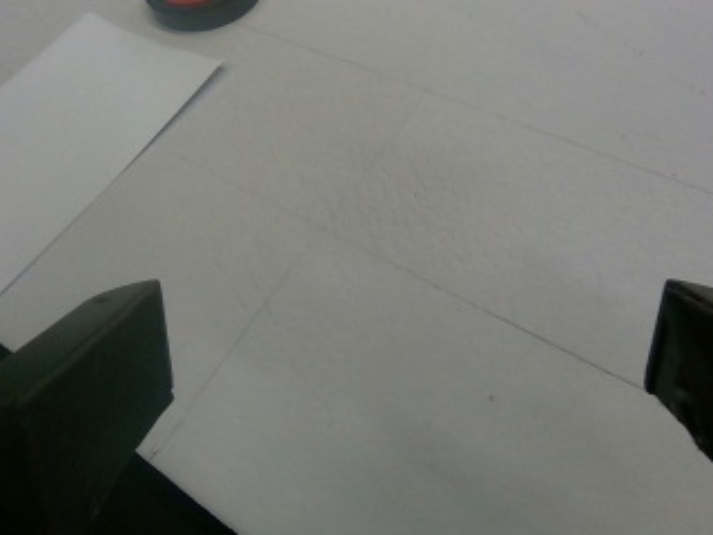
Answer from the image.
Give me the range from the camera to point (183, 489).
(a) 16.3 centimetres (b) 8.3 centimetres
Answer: (a) 16.3 centimetres
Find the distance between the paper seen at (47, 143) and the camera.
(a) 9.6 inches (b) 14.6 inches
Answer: (a) 9.6 inches
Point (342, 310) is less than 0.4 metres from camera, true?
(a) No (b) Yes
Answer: (b) Yes
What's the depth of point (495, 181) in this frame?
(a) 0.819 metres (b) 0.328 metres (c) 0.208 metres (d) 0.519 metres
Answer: (c) 0.208 metres
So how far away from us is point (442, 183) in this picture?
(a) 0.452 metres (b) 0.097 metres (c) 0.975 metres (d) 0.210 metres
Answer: (d) 0.210 metres
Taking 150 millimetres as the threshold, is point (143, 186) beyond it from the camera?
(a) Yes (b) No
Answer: (a) Yes
